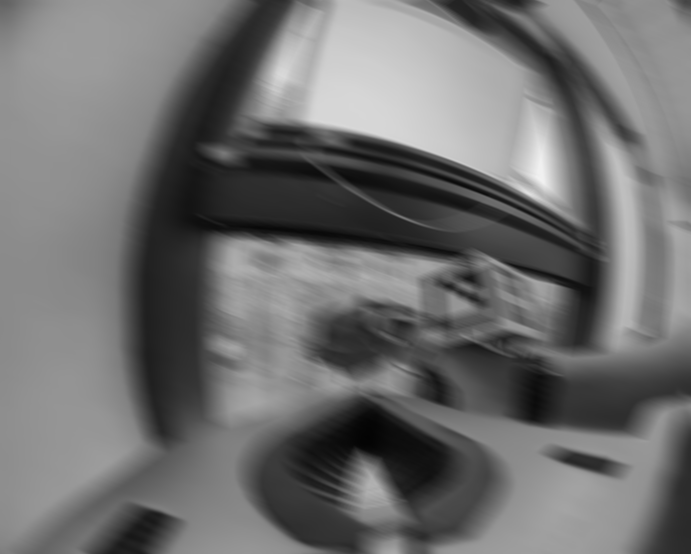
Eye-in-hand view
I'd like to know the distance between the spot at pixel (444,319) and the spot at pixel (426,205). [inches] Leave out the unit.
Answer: 6.8
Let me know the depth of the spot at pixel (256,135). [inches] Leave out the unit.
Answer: 8.3
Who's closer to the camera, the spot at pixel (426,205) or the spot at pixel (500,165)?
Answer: spot at pixel (426,205)
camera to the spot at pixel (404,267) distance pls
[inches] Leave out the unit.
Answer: 14.0
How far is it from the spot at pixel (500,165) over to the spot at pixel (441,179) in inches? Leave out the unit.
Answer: 22.6
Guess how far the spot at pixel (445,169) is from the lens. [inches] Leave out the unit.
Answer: 9.8
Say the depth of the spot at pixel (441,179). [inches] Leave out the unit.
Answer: 9.6
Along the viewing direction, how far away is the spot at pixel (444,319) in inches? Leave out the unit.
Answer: 5.9
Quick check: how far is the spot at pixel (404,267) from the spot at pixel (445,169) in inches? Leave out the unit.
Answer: 6.7
